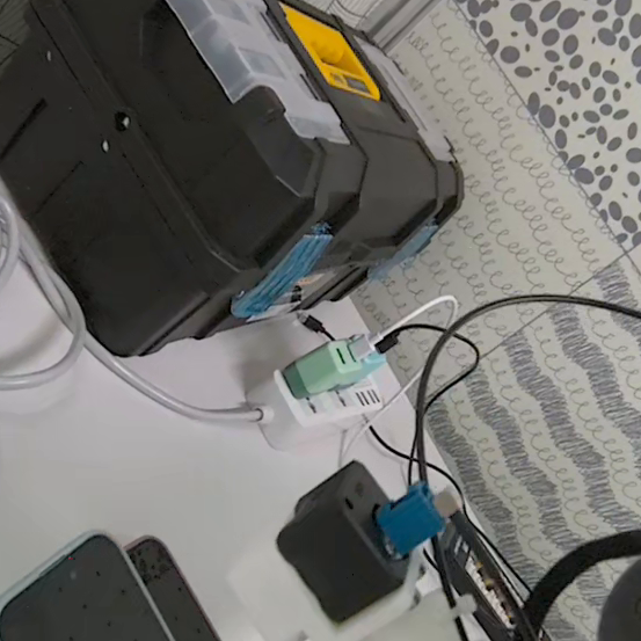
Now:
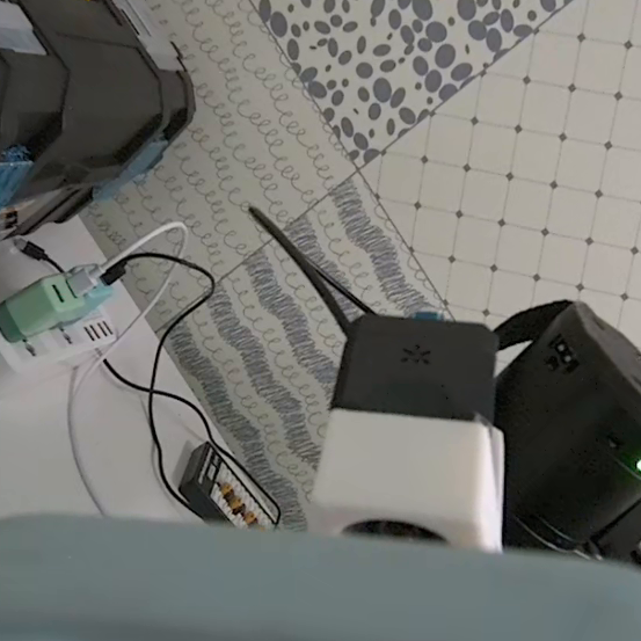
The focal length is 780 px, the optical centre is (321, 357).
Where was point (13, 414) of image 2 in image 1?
[293, 463]
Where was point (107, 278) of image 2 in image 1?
[381, 347]
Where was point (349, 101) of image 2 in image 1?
[618, 185]
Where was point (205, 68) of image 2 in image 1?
[473, 160]
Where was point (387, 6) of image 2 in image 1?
out of view
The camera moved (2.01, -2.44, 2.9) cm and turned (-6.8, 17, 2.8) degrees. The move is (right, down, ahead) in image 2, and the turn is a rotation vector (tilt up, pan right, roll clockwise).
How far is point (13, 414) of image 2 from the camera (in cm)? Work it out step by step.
Match in image 1: (293, 463)
Lens distortion: small, but non-square pixels can throw off triangulation
Depth by eye ≈ 52.8 cm
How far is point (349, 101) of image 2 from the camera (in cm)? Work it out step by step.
Match in image 1: (618, 185)
Lens distortion: small, but non-square pixels can throw off triangulation
Depth by eye ≈ 73.8 cm
